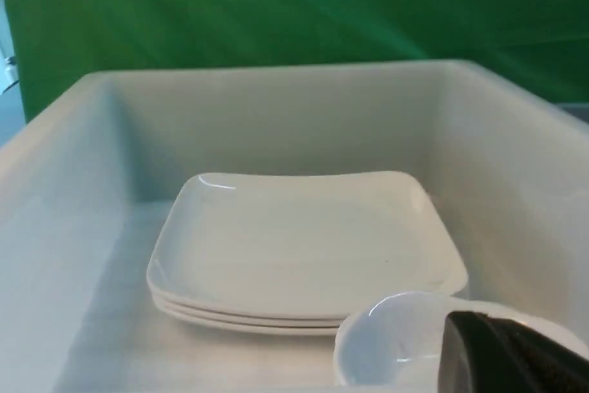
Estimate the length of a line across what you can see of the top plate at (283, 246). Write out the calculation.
Physical size ≈ 24.0 cm
Opposite edges: (155, 247), (453, 244)
Size in pixels = √((453 - 155)² + (247 - 244)²) = 298 px
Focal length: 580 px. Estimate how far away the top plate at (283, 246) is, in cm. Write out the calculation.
Depth = focal length × physical size / size in pixels = 580 × 24.0 / 298 = 46.7 cm
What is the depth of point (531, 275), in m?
0.430
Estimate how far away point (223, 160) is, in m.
0.628
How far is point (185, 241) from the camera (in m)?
0.500
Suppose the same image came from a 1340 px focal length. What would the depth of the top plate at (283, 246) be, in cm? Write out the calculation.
Depth = focal length × physical size / size in pixels = 1340 × 24.0 / 298 = 107.9 cm
